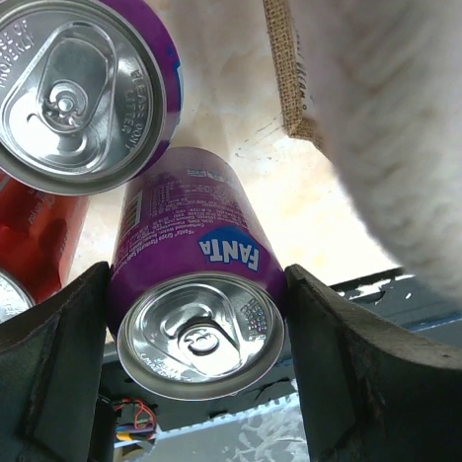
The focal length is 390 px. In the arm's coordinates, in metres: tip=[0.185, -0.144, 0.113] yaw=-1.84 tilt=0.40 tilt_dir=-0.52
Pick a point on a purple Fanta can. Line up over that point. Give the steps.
Purple Fanta can: at (197, 289)
Where the gripper would land: (200, 275)
Offset right in the picture ≈ -0.003 m
Offset up in the picture ≈ 0.016 m, ignoring height (the point only appears below the landing spot because of the viewpoint)
Picture right, in the arm's axes = (cos(yaw), sin(yaw)) = (cos(-1.84), sin(-1.84)) = (-0.266, -0.964)
Picture up, in the arm's axes = (-sin(yaw), cos(yaw)) = (0.964, -0.266)
Move = offset right × picture right + offset up × picture up = -0.003 × (-0.266, -0.964) + 0.016 × (0.964, -0.266) = (0.016, -0.001) m
New position = tip + move = (0.185, -0.144) + (0.016, -0.001) = (0.201, -0.145) m
Length of the move = √(0.016² + (-0.001)²) = 0.016 m
Lined up before moving (within 0.02 m)? 0.016 < 0.02, so yes
